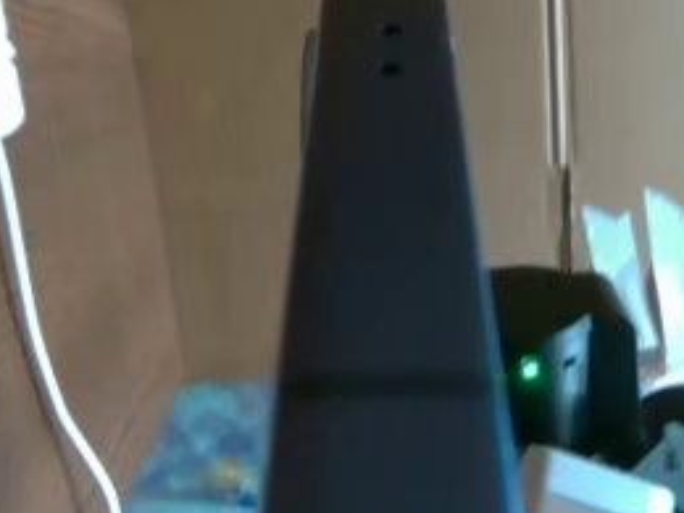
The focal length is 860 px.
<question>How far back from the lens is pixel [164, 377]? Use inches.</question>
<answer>35.6 inches</answer>
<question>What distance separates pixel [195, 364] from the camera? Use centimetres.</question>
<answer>99.0 centimetres</answer>
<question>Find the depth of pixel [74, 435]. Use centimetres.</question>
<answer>62.2 centimetres</answer>
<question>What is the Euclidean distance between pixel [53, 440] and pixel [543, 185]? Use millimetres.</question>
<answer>550 millimetres</answer>
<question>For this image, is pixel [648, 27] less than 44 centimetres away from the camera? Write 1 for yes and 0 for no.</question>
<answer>0</answer>
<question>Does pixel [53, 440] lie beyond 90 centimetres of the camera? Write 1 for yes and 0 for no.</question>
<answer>0</answer>
